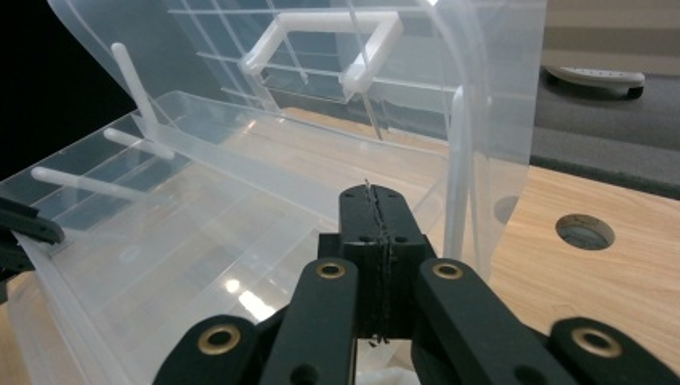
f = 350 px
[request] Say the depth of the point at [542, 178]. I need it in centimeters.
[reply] That's 41.3cm.
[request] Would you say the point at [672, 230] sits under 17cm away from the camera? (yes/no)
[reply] no
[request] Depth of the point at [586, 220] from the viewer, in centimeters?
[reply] The point at [586, 220] sits about 35.6cm away.
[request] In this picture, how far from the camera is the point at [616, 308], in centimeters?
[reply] It's roughly 28.3cm from the lens.
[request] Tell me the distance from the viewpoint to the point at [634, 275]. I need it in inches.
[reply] About 11.9in from the camera.
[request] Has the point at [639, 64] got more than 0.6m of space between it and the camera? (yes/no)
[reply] yes
